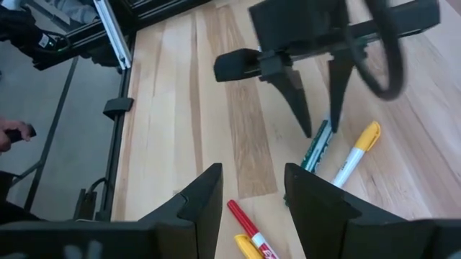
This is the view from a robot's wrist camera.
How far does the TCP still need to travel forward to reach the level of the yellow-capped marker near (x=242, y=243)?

8.9 cm.

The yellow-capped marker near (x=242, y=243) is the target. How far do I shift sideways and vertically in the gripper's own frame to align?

Right: 0.1 cm; down: 13.9 cm.

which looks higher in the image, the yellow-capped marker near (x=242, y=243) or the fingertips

The fingertips.

